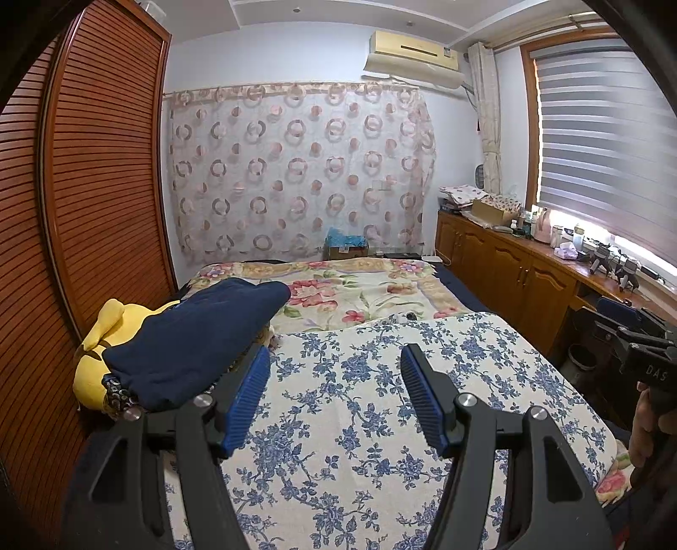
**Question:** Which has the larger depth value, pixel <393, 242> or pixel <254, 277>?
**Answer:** Pixel <393, 242>.

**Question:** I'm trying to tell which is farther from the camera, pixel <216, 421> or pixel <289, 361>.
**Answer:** Pixel <289, 361>.

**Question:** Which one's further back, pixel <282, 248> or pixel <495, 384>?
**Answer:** Pixel <282, 248>.

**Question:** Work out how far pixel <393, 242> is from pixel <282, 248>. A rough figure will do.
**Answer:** 98 cm.

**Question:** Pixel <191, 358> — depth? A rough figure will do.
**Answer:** 28 cm.

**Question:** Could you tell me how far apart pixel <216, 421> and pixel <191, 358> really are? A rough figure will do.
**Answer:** 26 cm.

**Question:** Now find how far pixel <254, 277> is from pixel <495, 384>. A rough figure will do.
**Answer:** 124 cm.

